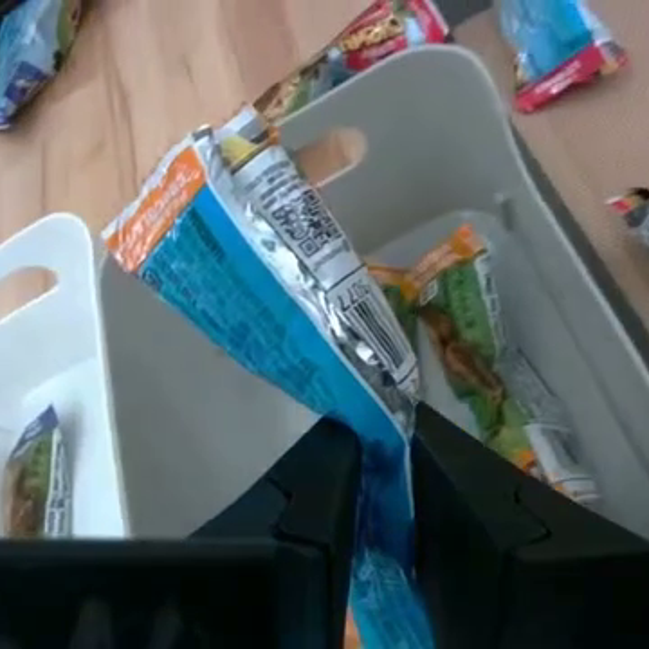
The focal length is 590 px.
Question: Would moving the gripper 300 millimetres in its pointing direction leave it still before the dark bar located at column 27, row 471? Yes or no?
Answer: No.

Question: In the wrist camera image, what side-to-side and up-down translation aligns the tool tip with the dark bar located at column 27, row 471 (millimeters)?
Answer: Shift 149 millimetres left and 96 millimetres down.

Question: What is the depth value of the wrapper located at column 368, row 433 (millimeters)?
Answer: That's 91 millimetres.

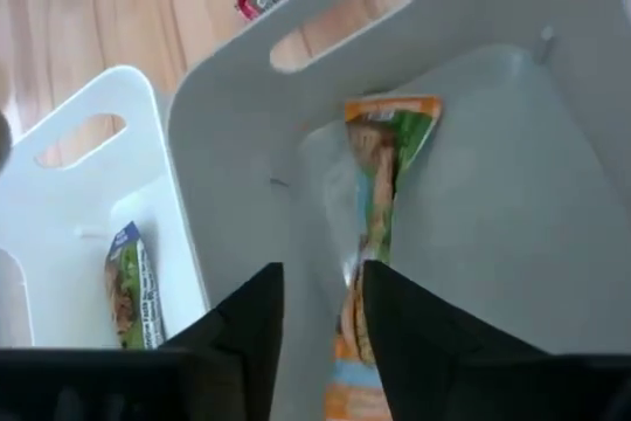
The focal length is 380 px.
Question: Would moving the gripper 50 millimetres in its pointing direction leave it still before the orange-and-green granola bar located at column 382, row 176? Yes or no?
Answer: Yes.

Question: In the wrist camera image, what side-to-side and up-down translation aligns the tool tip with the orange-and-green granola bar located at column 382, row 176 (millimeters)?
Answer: Shift 30 millimetres right and 14 millimetres up.

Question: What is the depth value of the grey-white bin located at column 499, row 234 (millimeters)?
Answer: That's 152 millimetres.

